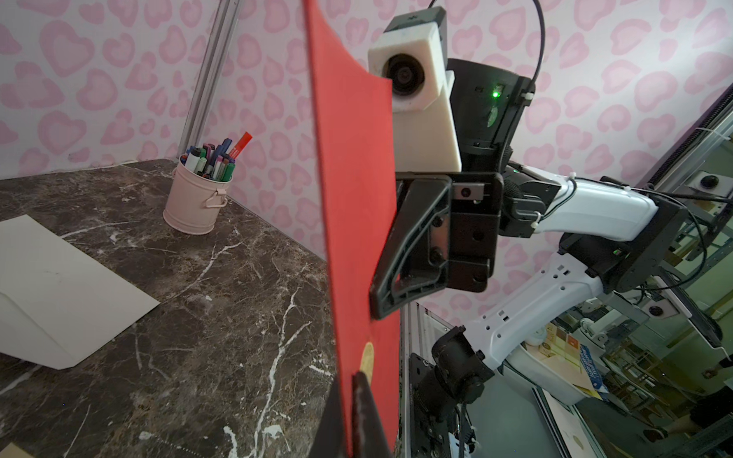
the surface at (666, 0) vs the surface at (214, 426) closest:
the surface at (214, 426)
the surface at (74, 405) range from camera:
0.248 m
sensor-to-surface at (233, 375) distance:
0.357 m
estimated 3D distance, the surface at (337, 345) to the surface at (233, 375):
0.373 m
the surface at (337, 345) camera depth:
0.064 m
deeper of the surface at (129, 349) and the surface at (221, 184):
the surface at (221, 184)
